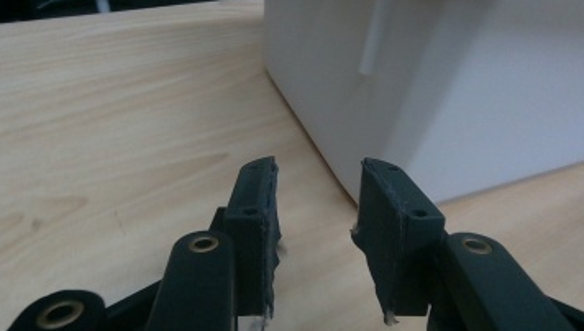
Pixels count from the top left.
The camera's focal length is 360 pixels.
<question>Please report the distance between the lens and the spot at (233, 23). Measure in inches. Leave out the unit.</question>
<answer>12.4</answer>
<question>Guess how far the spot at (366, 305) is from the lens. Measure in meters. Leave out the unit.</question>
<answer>0.144</answer>
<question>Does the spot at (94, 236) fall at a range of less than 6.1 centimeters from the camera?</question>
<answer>No.</answer>
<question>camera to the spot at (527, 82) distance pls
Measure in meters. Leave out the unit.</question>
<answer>0.135</answer>
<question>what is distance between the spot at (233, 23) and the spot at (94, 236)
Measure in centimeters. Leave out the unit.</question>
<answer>22.8</answer>
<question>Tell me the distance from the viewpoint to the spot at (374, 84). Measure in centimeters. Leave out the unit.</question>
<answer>13.9</answer>
